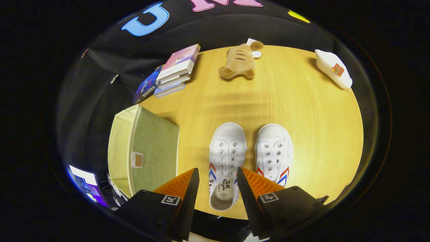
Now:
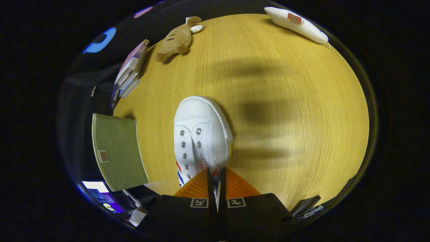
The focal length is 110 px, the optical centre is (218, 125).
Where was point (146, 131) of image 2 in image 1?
[194, 141]
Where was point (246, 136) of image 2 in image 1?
[299, 154]
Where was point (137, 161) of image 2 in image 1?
[172, 170]
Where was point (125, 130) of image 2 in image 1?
[168, 134]
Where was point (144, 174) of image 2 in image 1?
hidden
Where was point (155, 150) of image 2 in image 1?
[204, 161]
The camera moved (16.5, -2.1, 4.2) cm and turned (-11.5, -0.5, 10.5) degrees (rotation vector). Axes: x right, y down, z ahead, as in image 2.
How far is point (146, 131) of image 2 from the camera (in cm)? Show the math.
In image 1: (194, 141)
Lens distortion: too large to triangulate
Depth ≈ 29.9 cm
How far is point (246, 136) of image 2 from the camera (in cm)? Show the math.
In image 1: (299, 154)
Lens distortion: too large to triangulate
Depth ≈ 17.5 cm
